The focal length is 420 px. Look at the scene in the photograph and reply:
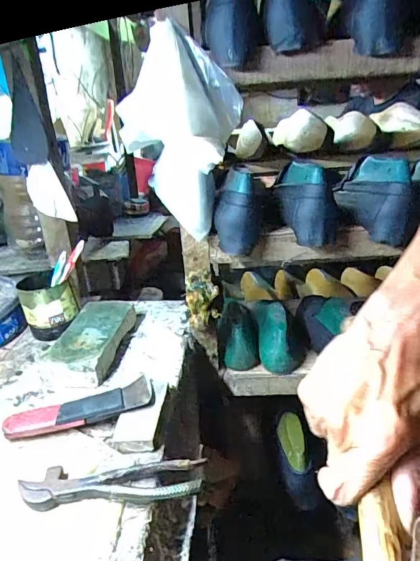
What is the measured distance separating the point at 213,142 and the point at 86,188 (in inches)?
29.31

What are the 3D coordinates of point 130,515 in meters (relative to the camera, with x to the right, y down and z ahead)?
(-0.077, 0.226, 0.407)

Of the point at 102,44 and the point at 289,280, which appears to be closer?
the point at 289,280

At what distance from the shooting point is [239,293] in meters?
1.309

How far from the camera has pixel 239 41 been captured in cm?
49.1

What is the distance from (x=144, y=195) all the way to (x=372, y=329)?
47.21 inches

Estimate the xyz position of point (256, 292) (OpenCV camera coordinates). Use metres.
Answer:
(0.139, 0.036, 1.274)

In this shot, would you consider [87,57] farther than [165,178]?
Yes

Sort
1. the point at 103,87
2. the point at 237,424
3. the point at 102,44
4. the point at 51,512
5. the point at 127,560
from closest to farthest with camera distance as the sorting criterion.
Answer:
the point at 127,560 < the point at 51,512 < the point at 237,424 < the point at 102,44 < the point at 103,87

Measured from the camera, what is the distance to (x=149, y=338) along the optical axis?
686mm

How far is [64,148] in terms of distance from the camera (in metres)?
1.019

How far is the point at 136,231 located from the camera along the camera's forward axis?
119.5cm

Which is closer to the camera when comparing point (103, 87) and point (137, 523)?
point (137, 523)

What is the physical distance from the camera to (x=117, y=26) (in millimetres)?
1252

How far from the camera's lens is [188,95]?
0.535 meters

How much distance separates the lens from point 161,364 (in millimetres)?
621

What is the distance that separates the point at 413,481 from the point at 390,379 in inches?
2.34

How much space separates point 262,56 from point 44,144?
0.406m

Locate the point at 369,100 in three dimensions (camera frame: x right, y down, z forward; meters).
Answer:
(0.525, -0.594, 1.391)

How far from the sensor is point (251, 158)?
3.073ft

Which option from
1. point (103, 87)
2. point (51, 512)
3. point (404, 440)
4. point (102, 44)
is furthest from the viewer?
point (103, 87)

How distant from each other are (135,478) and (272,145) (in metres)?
0.851

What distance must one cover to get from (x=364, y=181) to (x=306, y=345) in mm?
322
